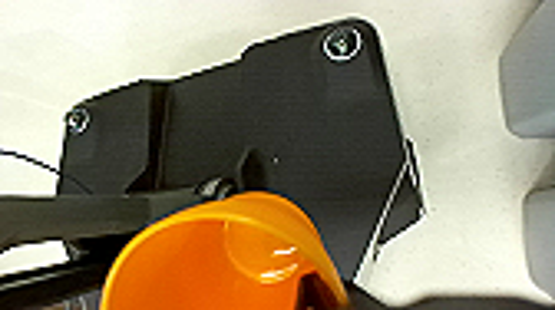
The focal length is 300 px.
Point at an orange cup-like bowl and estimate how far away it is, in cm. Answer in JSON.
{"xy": [229, 255], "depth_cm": 16.3}
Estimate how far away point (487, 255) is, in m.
0.599
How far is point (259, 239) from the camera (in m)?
0.157
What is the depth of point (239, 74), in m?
0.553
